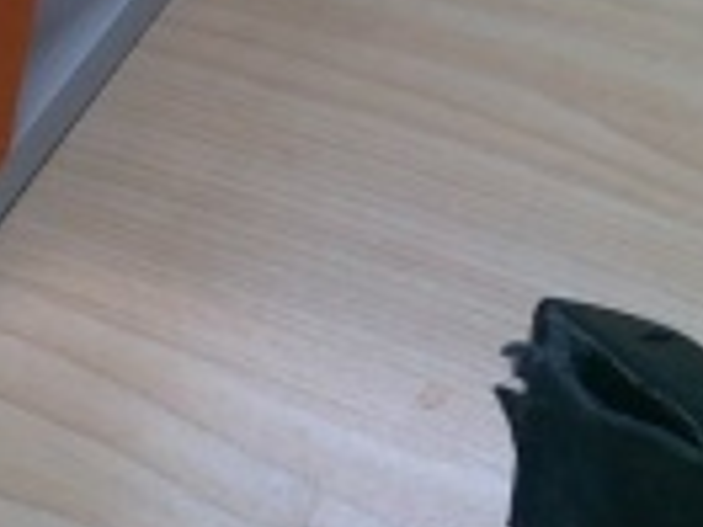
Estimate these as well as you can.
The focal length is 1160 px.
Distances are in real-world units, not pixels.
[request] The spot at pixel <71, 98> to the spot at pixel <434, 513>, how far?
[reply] About 0.123 m
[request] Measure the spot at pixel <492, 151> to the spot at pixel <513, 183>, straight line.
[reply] About 0.009 m
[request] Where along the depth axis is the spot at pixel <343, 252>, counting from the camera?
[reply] About 0.243 m
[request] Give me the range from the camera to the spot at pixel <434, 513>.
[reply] About 0.209 m
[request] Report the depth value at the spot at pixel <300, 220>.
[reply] About 0.248 m
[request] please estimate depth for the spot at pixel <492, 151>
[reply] About 0.262 m
